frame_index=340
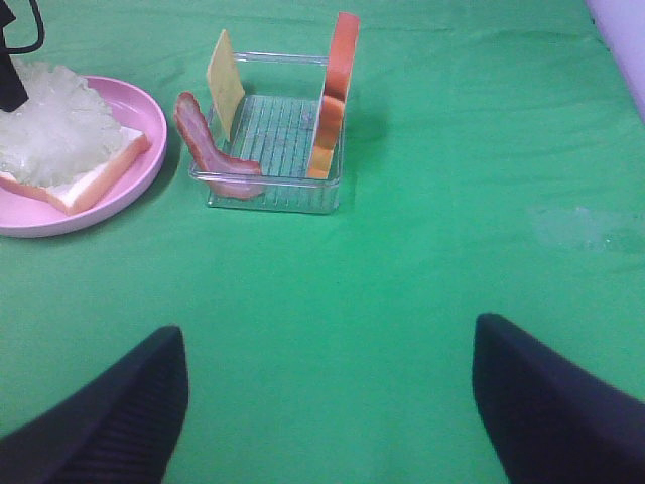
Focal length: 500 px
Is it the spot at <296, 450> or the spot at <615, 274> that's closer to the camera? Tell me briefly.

The spot at <296, 450> is nearer the lens.

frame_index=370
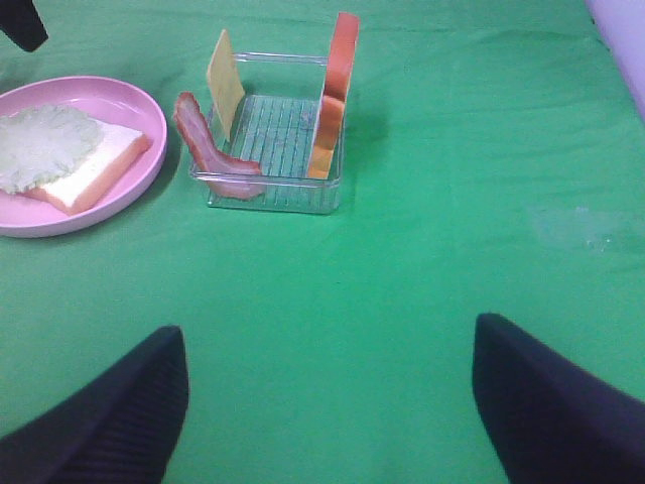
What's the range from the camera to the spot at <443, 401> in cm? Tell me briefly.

I'd estimate 35.5 centimeters.

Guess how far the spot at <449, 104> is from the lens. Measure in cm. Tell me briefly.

The spot at <449, 104> sits about 57.1 centimeters away.

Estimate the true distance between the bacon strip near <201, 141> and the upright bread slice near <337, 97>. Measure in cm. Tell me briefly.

That's roughly 12.7 centimeters.

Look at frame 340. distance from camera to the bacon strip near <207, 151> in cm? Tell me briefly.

I'd say 45.2 centimeters.

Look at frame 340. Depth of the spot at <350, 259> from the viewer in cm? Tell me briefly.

The camera is 43.1 centimeters from the spot at <350, 259>.

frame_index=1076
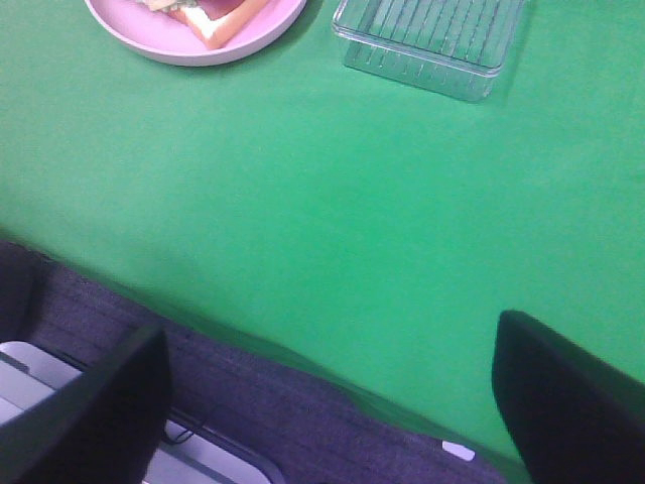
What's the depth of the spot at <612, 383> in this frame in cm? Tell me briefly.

It's 8.4 centimeters away.

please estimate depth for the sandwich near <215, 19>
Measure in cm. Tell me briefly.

It's 42.1 centimeters away.

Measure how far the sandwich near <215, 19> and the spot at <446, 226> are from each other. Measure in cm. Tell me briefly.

Straight line: 25.4 centimeters.

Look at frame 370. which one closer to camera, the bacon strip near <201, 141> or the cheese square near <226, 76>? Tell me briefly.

Should be the bacon strip.

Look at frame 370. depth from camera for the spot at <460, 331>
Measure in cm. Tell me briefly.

I'd say 39.0 centimeters.

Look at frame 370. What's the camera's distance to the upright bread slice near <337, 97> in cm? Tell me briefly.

Roughly 41.5 centimeters from the viewpoint.

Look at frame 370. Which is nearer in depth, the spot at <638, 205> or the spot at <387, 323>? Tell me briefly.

Pretty sure it's the spot at <387, 323>.

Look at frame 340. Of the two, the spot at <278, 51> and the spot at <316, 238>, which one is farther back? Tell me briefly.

The spot at <278, 51>, it's more distant.

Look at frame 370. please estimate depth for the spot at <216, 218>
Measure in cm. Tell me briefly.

Close to 45.9 centimeters.

